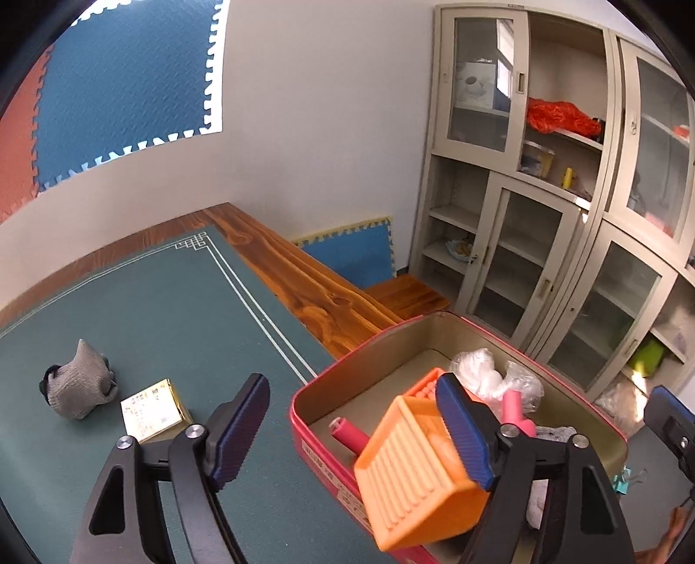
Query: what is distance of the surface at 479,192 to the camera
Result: 131.3 cm
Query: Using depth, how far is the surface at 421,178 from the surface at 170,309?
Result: 126.7 cm
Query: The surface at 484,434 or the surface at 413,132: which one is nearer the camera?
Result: the surface at 484,434
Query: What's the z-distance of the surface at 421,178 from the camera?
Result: 121.1 cm
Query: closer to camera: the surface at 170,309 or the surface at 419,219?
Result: the surface at 170,309
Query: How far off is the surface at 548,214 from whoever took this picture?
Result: 106.2 cm
